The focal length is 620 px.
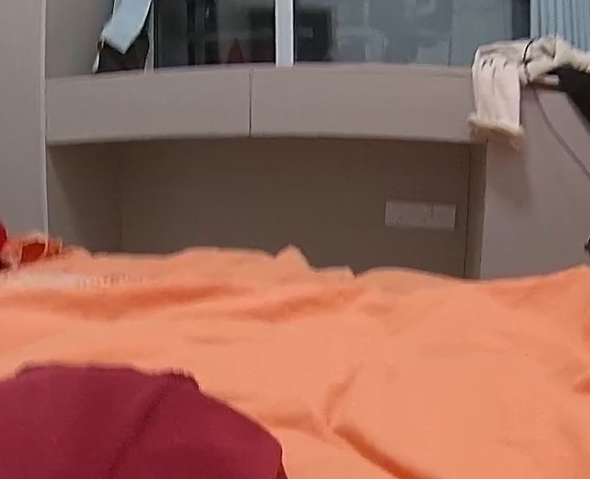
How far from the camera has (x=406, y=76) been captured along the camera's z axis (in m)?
1.611

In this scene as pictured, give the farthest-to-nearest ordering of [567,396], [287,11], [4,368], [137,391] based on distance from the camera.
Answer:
1. [287,11]
2. [4,368]
3. [567,396]
4. [137,391]

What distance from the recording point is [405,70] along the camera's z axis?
63.24 inches

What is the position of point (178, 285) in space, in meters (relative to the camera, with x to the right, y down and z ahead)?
(-0.109, 0.042, 0.578)

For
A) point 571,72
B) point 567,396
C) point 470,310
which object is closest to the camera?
point 567,396

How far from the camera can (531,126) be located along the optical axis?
1.544m

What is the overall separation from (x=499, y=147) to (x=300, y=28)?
1.111m

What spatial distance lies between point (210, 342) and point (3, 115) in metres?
1.707

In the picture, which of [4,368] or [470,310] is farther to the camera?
[470,310]

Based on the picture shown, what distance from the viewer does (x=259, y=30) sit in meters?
2.372

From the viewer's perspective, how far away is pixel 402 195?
7.039 feet

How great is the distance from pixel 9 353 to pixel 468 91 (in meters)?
1.425

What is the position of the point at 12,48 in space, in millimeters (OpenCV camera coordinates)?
(-884, -651, 1795)

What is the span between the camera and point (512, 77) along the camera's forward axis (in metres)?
1.516

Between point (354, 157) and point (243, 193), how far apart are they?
42.3cm

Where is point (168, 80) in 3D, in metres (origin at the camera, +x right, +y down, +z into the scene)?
(-0.352, -0.466, 1.731)

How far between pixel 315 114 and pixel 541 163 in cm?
61.7

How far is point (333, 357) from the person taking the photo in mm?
423

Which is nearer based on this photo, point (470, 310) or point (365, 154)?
point (470, 310)

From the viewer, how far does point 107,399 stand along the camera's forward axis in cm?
25.6

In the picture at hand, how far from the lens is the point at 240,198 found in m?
2.254

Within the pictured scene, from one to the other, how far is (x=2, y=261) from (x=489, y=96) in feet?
4.029

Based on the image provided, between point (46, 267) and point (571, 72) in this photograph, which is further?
point (571, 72)
